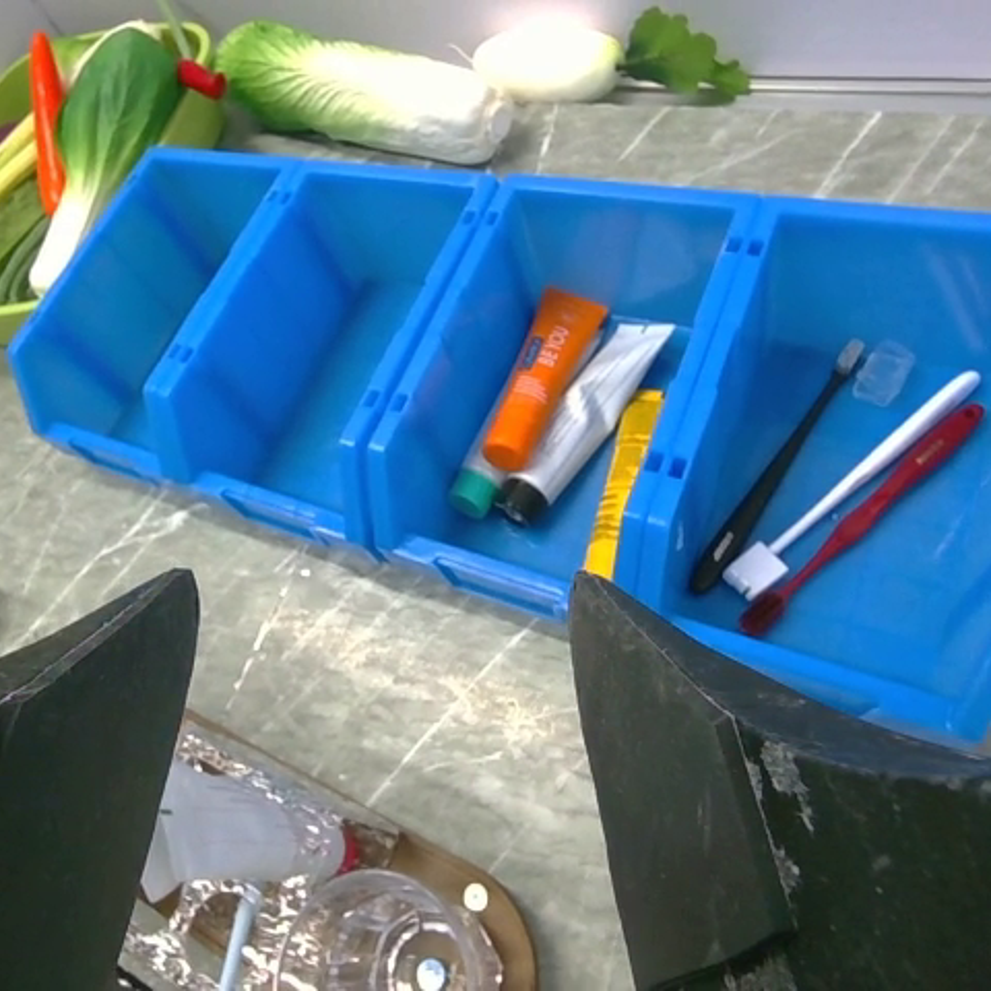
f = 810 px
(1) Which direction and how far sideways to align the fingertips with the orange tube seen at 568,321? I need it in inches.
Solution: 4.3 right
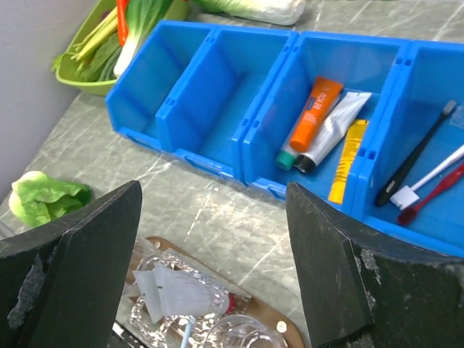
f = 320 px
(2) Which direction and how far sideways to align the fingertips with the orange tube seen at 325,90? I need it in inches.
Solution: 6.6 right
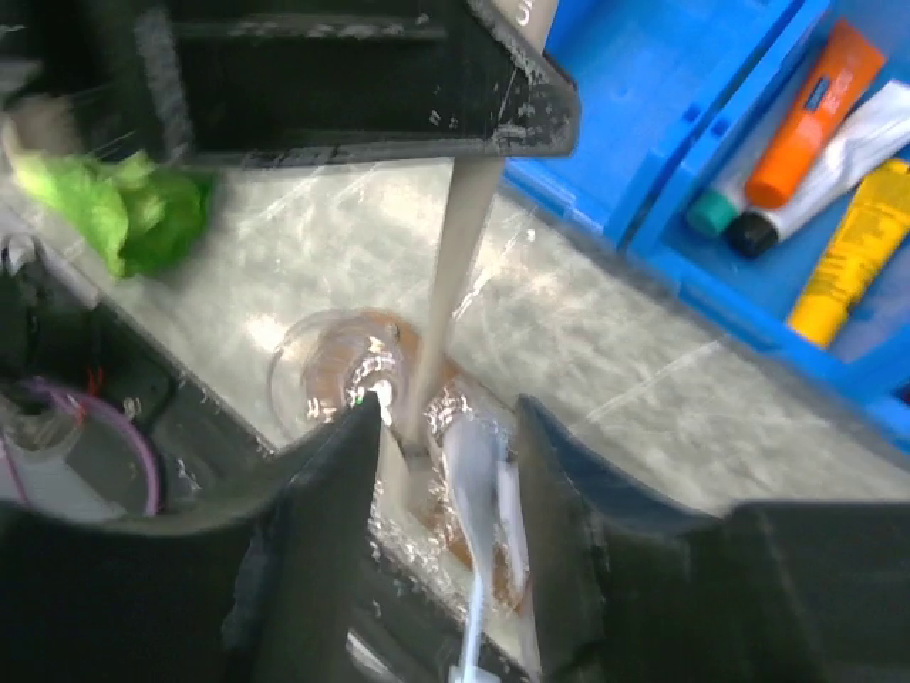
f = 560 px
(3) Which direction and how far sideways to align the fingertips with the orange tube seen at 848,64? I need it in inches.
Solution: 10.2 right
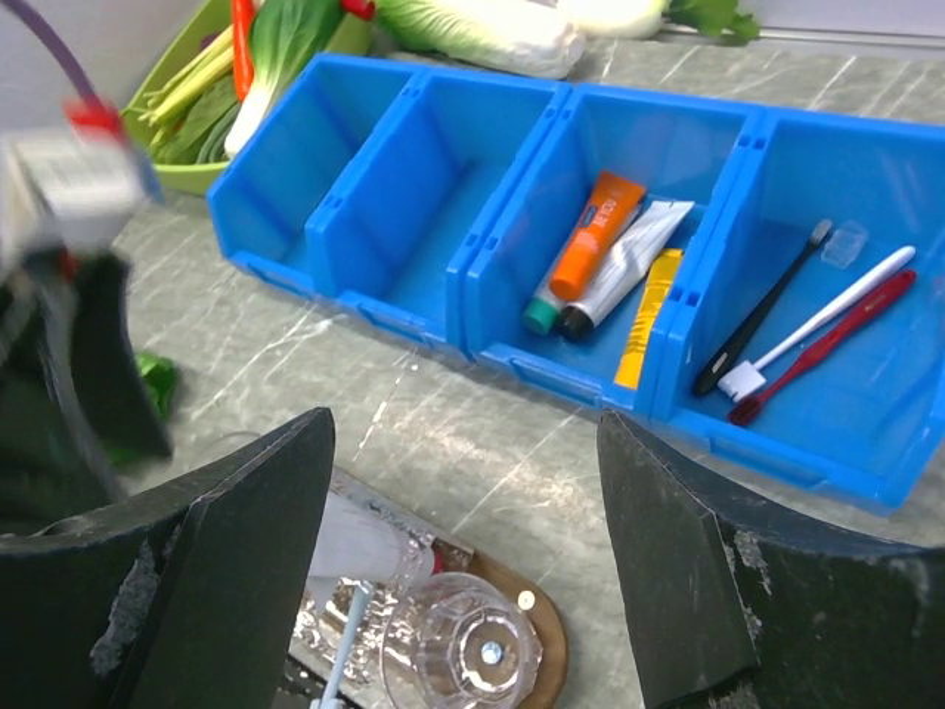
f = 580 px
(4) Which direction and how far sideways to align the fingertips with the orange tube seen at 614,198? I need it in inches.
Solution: 4.8 right
